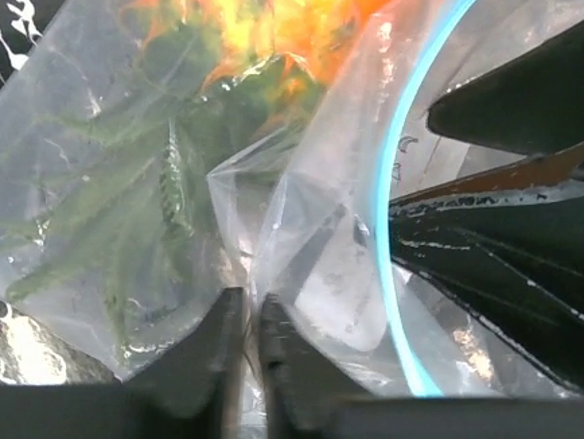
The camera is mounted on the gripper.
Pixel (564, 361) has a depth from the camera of 140 millimetres.
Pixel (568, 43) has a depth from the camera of 173 millimetres.
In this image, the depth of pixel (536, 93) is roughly 188 millimetres.
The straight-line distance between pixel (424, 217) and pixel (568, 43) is 78 millimetres.
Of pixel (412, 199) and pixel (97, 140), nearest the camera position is pixel (412, 199).
